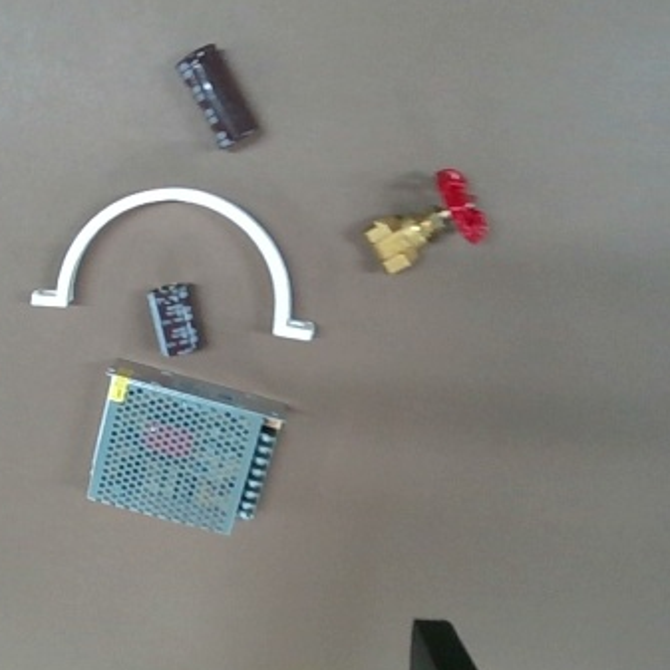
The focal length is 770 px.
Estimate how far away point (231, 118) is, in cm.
49.7
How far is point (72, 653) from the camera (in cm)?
64.6
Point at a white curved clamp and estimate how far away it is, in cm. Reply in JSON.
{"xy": [58, 297], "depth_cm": 53.8}
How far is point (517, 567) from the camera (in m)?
0.600
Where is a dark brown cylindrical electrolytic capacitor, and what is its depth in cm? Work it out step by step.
Position in the image: (205, 72)
Opposite edges: (195, 53), (241, 141)
Span in the image = √((241 − 195)² + (141 − 53)²) = 99 px
Actual span ≈ 6.2 cm
Depth = focal length × actual span ÷ span in the image = 770 × 6.2 ÷ 99 = 48.2 cm
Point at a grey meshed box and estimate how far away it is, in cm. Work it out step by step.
Position in the image: (181, 456)
Opposite edges: (103, 429), (266, 472)
Span in the image = √((266 − 103)² + (472 − 429)²) = 169 px
Actual span ≈ 12.3 cm
Depth = focal length × actual span ÷ span in the image = 770 × 12.3 ÷ 169 = 56.0 cm
